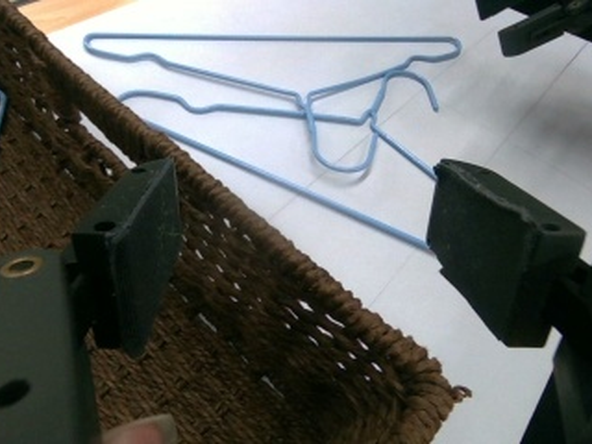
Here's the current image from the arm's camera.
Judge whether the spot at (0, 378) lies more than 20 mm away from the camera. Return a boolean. True
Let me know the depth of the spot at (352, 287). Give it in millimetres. 268 mm.
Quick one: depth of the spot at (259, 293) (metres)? 0.166 m.
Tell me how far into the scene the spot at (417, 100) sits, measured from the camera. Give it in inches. 15.4 in.
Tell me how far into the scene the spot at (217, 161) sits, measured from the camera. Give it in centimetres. 31.3 cm.
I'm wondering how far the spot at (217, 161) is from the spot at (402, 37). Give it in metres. 0.273 m.
